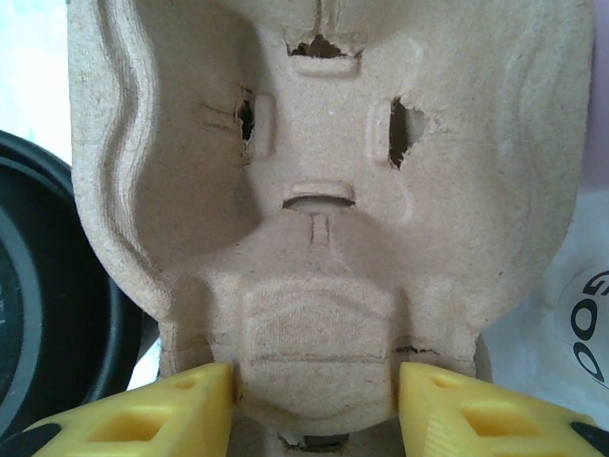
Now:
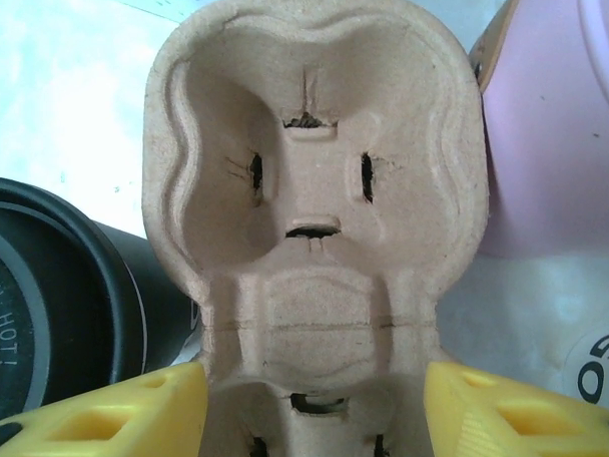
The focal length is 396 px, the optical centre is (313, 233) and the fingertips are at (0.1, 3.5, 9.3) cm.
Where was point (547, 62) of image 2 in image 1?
out of view
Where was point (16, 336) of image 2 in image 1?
[2, 292]
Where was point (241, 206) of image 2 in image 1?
[225, 167]
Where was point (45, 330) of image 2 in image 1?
[33, 285]
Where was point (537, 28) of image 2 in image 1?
out of view
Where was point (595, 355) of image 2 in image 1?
[588, 293]
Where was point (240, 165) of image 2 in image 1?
[224, 111]
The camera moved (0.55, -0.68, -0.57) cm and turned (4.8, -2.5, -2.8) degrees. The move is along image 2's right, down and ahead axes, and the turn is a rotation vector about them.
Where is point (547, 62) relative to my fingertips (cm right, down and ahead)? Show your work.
Match in image 1: out of view, so can't triangulate
Estimated depth ≈ 9.0 cm
Right of the camera = (x − centre x) × depth ÷ focal length = (547 − 313) × 9.0 ÷ 396 = 5.3 cm
Down from the camera = (y − centre y) × depth ÷ focal length = (62 − 233) × 9.0 ÷ 396 = -3.9 cm
Offset = (right, down, depth) − fingertips = (5.3, -3.9, 9.0) − (0.1, 3.5, 9.3) = (5.2, -7.4, -0.3) cm
If I closed now, would that point be between the fingertips? no
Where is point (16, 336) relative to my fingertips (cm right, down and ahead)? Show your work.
Match in image 1: (2, 292)
Lens distortion: small
With the camera's turn undone = (2, 292) rotated by (-4.8, 2.5, 2.8) degrees = (22, 309)
Parallax in y = 309 − 336 = -27 px
Pixels from centre = 309 − 233 = 76 px
Depth = (focal length × move down − pixels from centre × move ahead) ÷ parallax = (396 × (-0.68) − 76 × (-0.57)) ÷ (-27) = (-269.28 − (-43.32)) ÷ (-27) = -225.96 ÷ (-27) = 8.4 cm
Right of the camera = (x − centre x) × depth ÷ focal length = (16 − 313) × 8.4 ÷ 396 = -6.3 cm
Down from the camera = (y − centre y) × depth ÷ focal length = (336 − 233) × 8.4 ÷ 396 = 2.2 cm
Offset = (right, down, depth) − fingertips = (-6.3, 2.2, 8.4) − (0.1, 3.5, 9.3) = (-6.4, -1.3, -0.9) cm
If I closed now, would that point be between the fingertips? no
